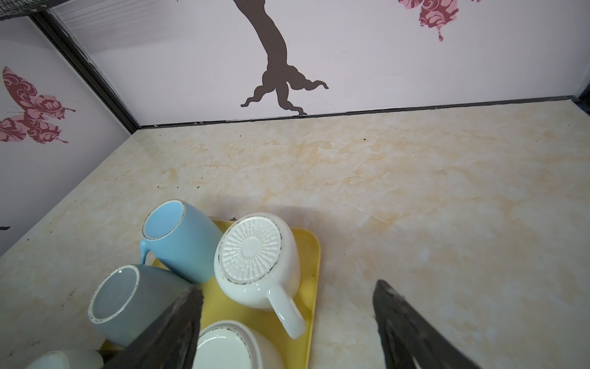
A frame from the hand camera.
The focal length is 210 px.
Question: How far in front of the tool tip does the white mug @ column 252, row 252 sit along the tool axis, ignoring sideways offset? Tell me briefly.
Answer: Approx. 0.10 metres.

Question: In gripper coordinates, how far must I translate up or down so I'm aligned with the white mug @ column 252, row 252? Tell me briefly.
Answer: Move 0.08 metres down.

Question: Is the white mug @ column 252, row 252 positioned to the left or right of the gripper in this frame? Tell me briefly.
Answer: I'm going with left.

